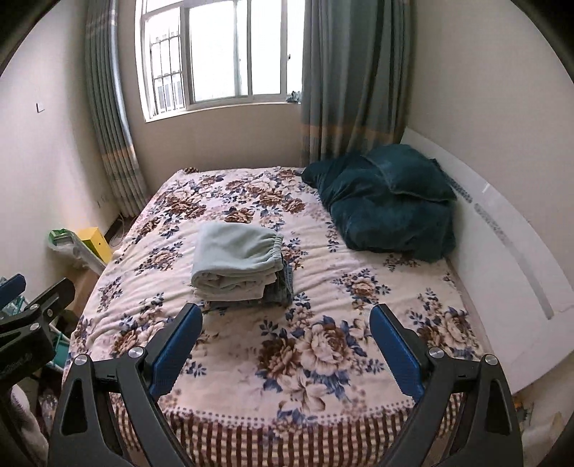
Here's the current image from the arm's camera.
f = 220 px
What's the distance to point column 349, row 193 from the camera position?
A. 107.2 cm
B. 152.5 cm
A. 107.2 cm

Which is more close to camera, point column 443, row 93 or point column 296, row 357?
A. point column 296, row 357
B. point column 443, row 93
A. point column 296, row 357

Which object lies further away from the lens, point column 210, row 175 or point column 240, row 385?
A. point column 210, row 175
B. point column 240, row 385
A. point column 210, row 175

